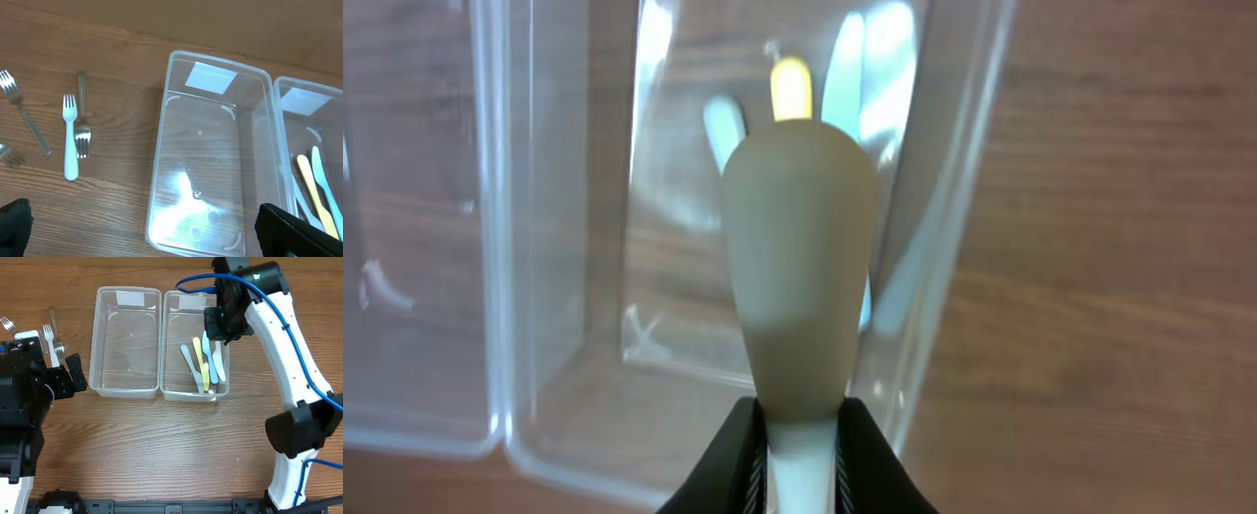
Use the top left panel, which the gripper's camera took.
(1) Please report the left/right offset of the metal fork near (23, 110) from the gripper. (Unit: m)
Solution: Something like 0.217 metres to the left.
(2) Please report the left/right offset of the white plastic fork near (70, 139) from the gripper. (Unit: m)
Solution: Something like 0.126 metres to the left.
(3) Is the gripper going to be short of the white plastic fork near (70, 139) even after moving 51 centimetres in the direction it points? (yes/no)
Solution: No.
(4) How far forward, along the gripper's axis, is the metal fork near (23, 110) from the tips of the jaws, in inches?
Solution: Roughly 12.3 inches ahead of the tips.
